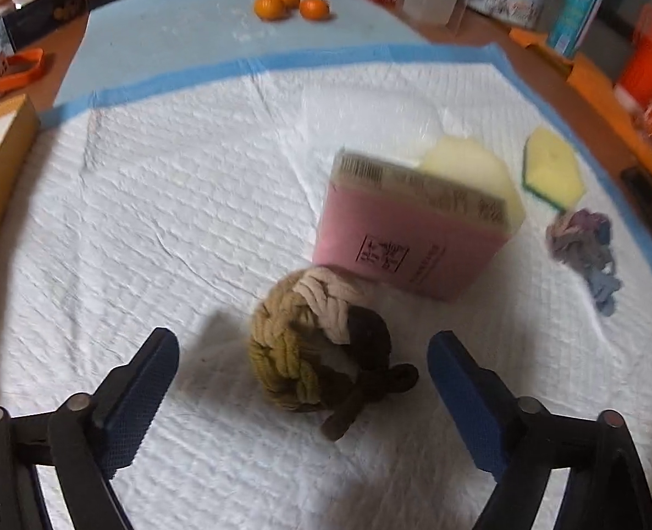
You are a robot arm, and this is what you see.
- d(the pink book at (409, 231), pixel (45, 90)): 13.2 in
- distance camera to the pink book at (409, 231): 4.8 in
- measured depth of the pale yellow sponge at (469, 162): 6.7 in
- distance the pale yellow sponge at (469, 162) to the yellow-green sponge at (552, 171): 3.0 in
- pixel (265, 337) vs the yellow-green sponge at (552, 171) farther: the yellow-green sponge at (552, 171)
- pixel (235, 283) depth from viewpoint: 5.7 in
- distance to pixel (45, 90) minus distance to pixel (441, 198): 3.3 in
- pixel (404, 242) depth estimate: 5.0 in
